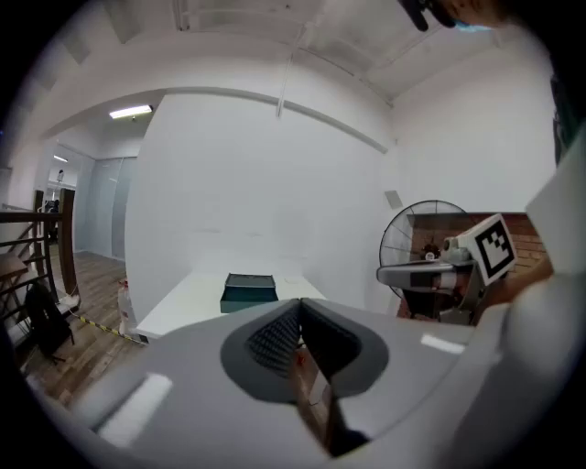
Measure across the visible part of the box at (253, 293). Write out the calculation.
True size ~ 24.6 cm
Opposite edges: (222, 293), (276, 293)
Size in pixels = 276 - 222 = 54 px
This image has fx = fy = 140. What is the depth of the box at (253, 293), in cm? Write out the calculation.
Depth = focal length * true size / size in pixels = 140 * 24.6 / 54 = 63.8 cm
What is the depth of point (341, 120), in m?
1.003
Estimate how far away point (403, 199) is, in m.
1.200
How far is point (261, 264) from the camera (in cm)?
91.5
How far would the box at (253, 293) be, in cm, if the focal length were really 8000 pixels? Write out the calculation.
Depth = focal length * true size / size in pixels = 8000 * 24.6 / 54 = 3644.4 cm
